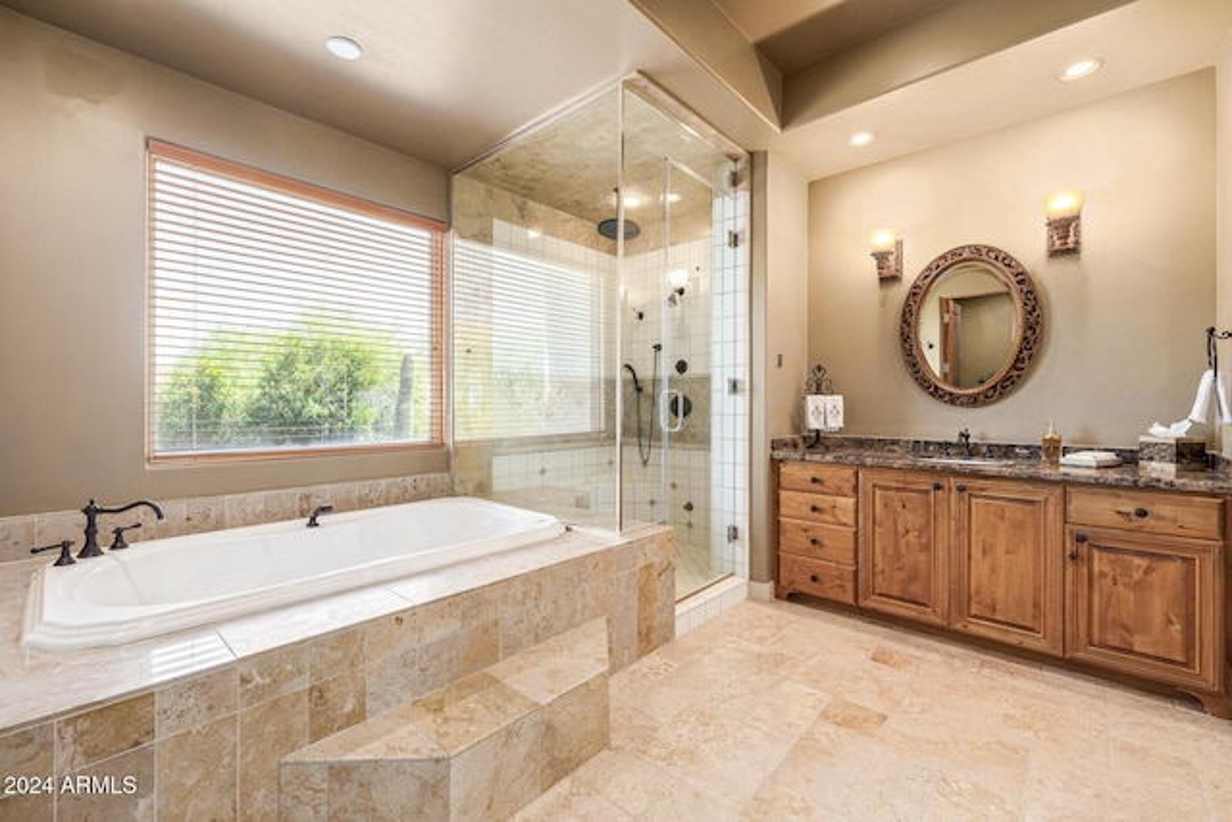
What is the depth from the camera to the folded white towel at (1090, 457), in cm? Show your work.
Edge pixels: (1060, 457), (1121, 460)
Real size across the line of sight: about 27.7 cm
Size in pixels = sqrt((1121 - 1060)^2 + (460 - 457)^2) = 61 px
Focal length: about 520 px
Depth = focal length * real size / size in pixels = 520 * 27.7 / 61 = 236.1 cm
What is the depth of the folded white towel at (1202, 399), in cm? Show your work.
Edge pixels: (1207, 369), (1197, 422)
Real size across the line of sight: about 21.9 cm
Size in pixels = sqrt((1207 - 1197)^2 + (422 - 369)^2) = 54 px
Depth = focal length * real size / size in pixels = 520 * 21.9 / 54 = 210.9 cm
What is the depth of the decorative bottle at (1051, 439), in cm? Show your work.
Edge pixels: (1051, 421), (1051, 463)
Real size across the line of sight: about 20.9 cm
Size in pixels = 463 - 421 = 42 px
Depth = focal length * real size / size in pixels = 520 * 20.9 / 42 = 258.8 cm
